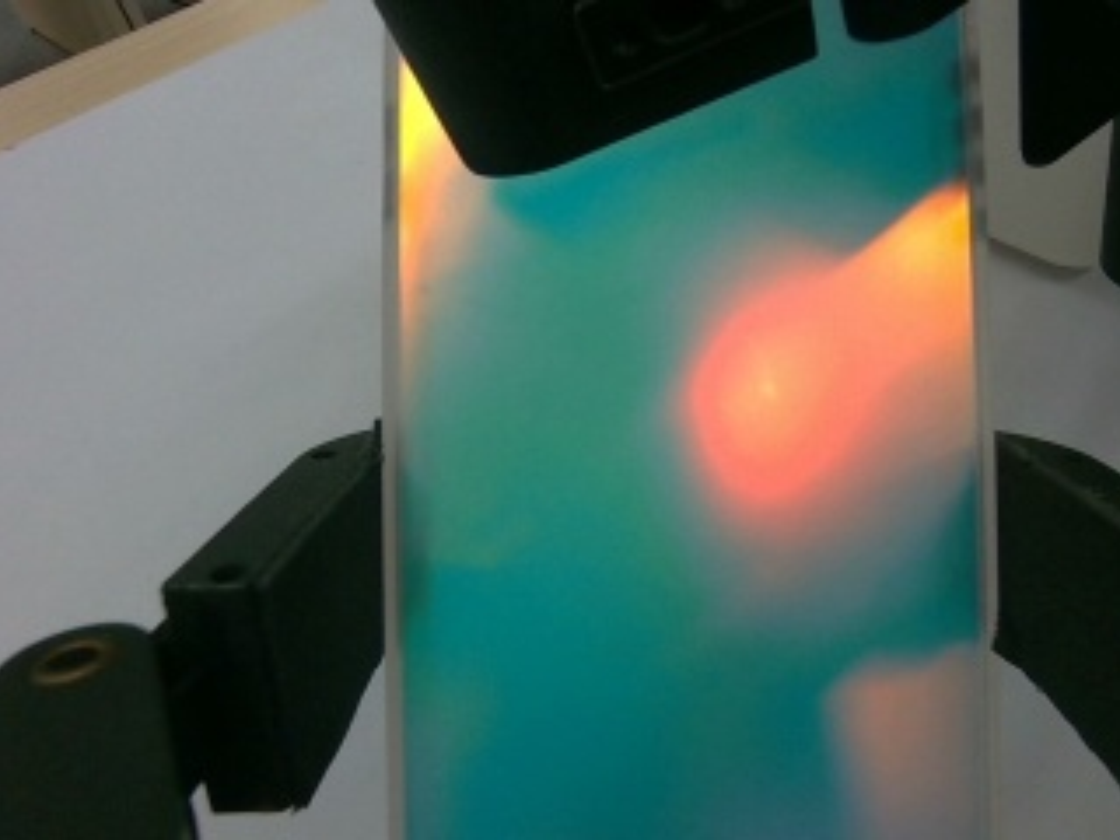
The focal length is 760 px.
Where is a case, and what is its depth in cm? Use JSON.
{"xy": [670, 526], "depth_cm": 7.8}
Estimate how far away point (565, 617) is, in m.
0.078
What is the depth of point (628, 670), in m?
0.078
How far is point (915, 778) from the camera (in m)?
0.081
